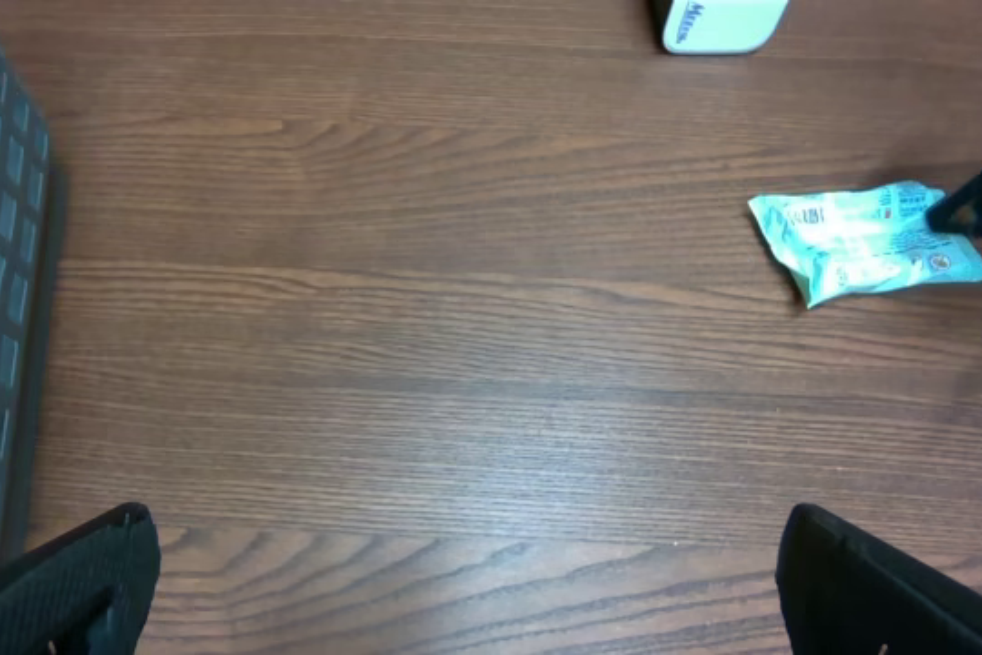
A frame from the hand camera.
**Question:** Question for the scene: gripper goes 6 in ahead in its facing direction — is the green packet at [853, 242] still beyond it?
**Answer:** Yes

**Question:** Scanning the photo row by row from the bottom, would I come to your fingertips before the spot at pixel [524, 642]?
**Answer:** No

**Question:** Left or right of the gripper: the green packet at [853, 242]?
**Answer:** right

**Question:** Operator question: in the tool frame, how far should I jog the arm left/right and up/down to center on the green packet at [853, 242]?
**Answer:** Right: 10.5 in, down: 2.0 in

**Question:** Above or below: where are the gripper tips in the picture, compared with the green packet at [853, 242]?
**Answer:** Below

